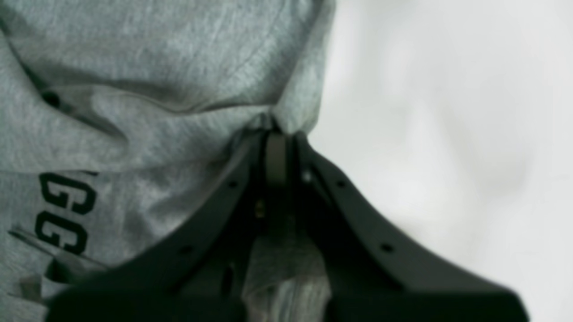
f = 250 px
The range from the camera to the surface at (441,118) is 11.3 centimeters.
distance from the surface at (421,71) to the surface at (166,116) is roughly 12.0 centimeters
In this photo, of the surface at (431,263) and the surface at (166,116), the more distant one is the surface at (166,116).
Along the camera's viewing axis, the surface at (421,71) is 11.3 centimeters out.
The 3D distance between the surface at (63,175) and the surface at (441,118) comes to 18.7 centimeters.
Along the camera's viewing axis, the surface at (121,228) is 12.0 centimeters out.
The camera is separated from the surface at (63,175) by 12.4 centimeters.
